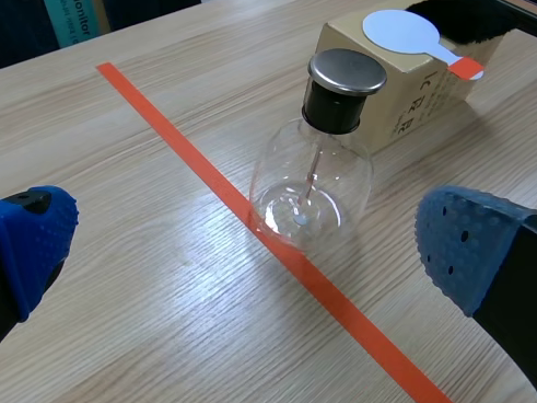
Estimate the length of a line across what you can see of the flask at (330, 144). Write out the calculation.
Actual size ≈ 15.5 cm
Endpoints: (283, 240), (373, 59)
Size in the image = √((373 − 283)² + (240 − 59)²) = 202 px
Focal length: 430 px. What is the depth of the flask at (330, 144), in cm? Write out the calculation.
Distance = focal length × actual size ÷ size in the image = 430 × 15.5 ÷ 202 = 33.0 cm
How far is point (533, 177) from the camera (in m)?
0.423
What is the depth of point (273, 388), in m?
0.290
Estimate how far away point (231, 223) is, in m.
0.377
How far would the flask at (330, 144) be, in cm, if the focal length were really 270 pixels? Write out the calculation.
Distance = focal length × actual size ÷ size in the image = 270 × 15.5 ÷ 202 = 20.7 cm
